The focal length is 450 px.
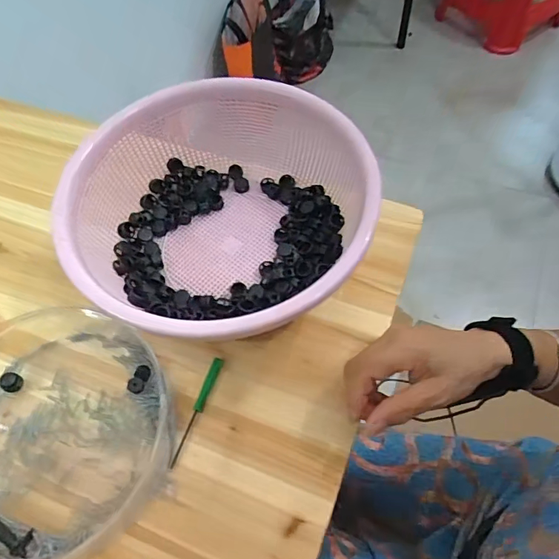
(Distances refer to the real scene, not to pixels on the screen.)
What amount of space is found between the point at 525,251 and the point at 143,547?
1.49 m

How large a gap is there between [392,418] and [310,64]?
175.5 cm

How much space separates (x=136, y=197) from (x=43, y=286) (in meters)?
0.14

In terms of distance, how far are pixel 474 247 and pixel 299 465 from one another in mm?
1318

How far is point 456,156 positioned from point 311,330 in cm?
132.6

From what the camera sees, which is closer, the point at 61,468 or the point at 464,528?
the point at 61,468

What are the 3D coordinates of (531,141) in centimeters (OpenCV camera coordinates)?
(90.8, -49.9, 162.7)

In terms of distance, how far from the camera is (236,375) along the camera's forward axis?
0.42 metres

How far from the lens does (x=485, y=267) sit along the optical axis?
149.6 centimetres

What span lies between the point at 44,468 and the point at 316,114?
1.349ft

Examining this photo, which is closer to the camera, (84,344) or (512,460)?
(84,344)

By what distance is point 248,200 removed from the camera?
0.51 meters

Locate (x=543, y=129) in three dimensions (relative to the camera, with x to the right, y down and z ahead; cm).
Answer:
(98.0, -55.8, 167.8)

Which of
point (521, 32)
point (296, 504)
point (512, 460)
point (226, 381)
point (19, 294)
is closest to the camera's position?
point (296, 504)

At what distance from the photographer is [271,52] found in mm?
1585

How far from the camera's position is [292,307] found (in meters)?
0.34

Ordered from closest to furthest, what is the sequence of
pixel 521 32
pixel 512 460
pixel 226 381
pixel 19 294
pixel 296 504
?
pixel 296 504 < pixel 226 381 < pixel 19 294 < pixel 512 460 < pixel 521 32

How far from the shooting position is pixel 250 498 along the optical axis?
14.40 inches

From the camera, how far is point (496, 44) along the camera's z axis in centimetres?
221.6

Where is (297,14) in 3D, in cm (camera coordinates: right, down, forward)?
(7.7, -112.5, 191.5)

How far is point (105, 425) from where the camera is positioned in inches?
15.47

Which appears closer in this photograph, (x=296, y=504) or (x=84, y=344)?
(x=296, y=504)

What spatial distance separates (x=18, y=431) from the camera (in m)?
0.40
